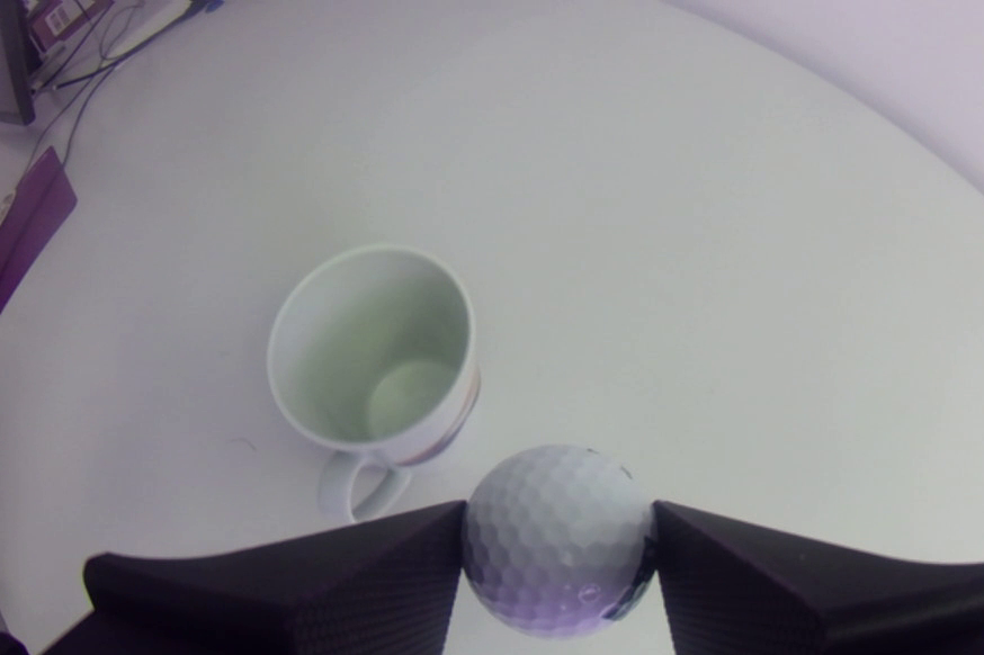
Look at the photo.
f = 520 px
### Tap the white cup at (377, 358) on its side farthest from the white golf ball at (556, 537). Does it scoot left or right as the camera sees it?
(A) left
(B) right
B

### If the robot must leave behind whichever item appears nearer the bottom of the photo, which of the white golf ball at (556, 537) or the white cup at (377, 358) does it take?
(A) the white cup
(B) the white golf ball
A

